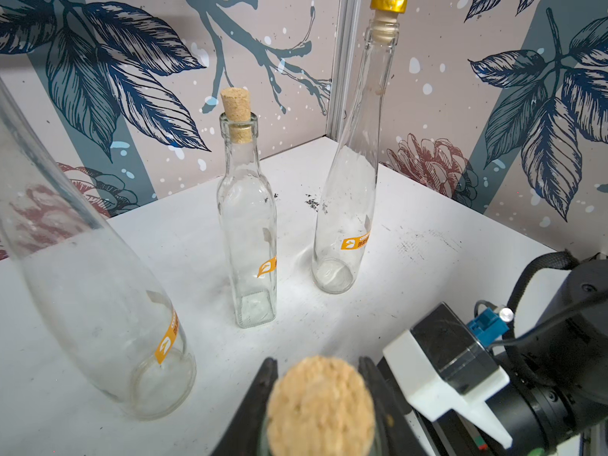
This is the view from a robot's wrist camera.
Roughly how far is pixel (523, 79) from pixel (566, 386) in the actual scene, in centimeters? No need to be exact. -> 54 centimeters.
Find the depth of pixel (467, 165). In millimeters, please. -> 616 millimeters.
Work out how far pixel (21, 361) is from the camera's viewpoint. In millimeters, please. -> 314 millimeters.
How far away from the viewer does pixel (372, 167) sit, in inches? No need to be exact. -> 11 inches.
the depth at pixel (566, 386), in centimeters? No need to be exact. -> 16 centimeters.
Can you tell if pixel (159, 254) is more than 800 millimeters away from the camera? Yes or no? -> No.
